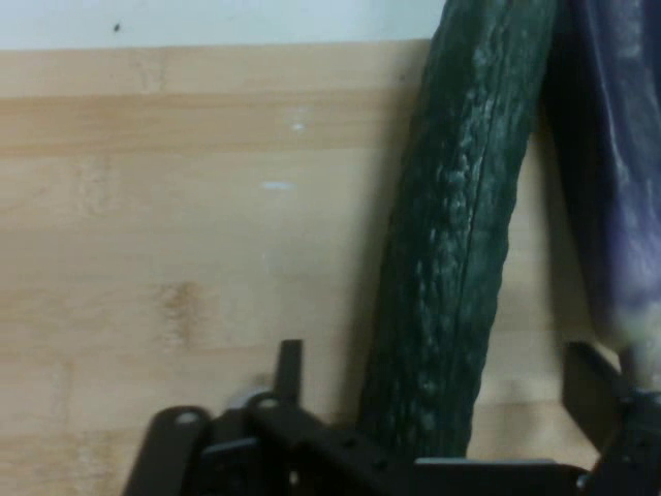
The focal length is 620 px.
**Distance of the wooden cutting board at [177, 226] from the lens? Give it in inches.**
8.1 in.

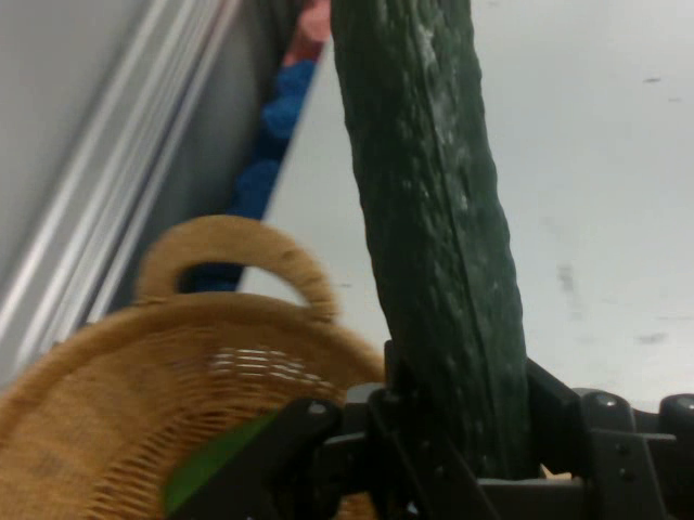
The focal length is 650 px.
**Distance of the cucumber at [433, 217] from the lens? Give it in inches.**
5.0 in.

